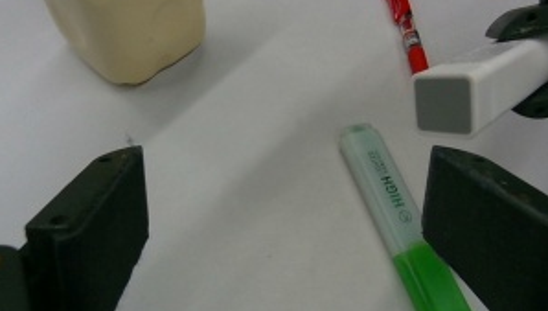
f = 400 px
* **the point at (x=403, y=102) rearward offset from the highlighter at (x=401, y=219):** 6.3 centimeters.
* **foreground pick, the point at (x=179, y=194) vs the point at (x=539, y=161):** The point at (x=179, y=194).
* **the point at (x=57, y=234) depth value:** 6.3 centimeters.
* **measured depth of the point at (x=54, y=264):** 6.4 centimeters.
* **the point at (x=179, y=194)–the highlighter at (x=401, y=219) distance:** 12.5 centimeters.
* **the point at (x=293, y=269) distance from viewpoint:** 21.4 centimeters.
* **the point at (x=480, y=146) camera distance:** 26.9 centimeters.
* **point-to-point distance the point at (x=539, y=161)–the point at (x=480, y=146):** 3.8 centimeters.
